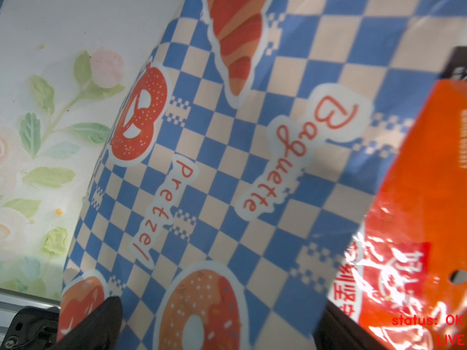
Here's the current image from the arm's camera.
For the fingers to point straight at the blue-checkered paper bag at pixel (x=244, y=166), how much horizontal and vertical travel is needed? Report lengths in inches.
right by 0.4 and up by 2.3

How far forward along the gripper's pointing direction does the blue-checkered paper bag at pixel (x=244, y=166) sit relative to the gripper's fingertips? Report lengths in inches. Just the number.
0.4

